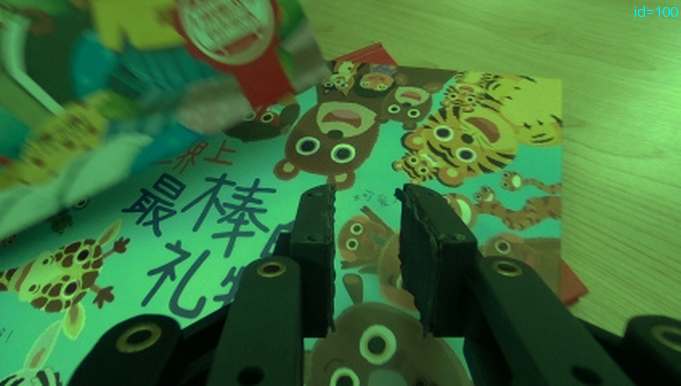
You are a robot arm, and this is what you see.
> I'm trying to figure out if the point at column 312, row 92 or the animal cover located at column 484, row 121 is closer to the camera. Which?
animal cover located at column 484, row 121
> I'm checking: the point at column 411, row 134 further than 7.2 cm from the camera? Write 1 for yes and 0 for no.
1
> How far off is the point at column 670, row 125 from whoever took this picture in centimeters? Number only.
16.7
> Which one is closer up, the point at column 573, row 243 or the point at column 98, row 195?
point at column 573, row 243
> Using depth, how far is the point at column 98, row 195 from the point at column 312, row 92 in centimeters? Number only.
11.9
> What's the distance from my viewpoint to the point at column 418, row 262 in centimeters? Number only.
8.3
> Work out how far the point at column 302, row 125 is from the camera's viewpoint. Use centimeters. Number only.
17.5
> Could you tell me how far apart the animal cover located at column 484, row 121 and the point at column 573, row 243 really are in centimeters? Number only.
6.3
